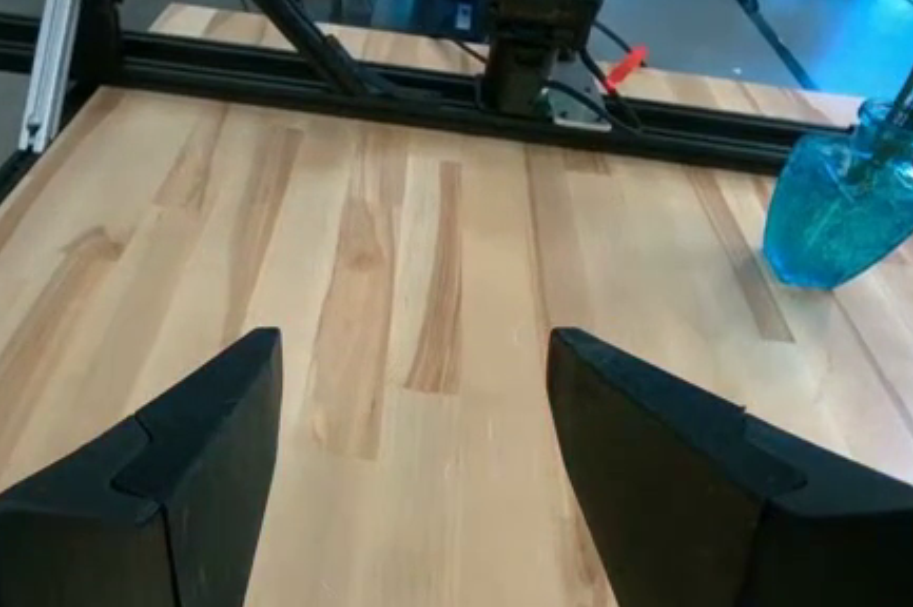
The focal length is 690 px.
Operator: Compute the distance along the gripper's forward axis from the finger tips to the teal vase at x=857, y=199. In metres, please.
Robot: 0.318 m
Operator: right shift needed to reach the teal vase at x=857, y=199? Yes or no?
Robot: yes
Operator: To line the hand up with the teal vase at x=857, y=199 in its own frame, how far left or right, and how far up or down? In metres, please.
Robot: right 0.300 m and down 0.068 m
